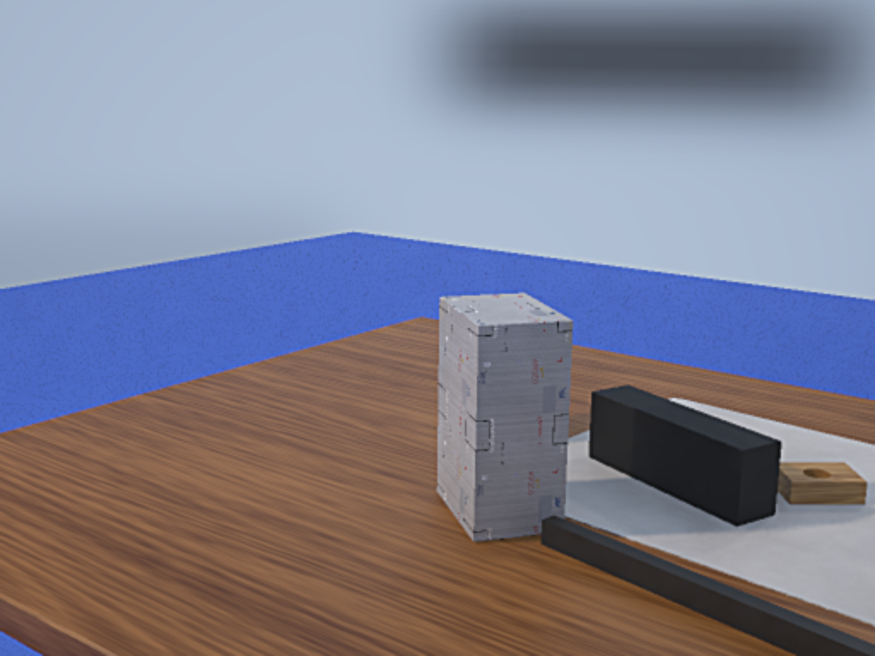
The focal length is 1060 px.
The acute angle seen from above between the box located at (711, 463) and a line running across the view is 58°.
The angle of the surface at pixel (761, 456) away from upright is 1°.
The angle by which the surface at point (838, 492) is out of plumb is 0°.
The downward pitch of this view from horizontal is 14°.
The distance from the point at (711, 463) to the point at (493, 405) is 189 millimeters.
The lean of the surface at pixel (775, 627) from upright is 1°.
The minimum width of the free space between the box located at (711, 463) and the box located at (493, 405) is 90 millimeters.
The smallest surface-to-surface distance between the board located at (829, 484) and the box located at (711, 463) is 27 millimeters.
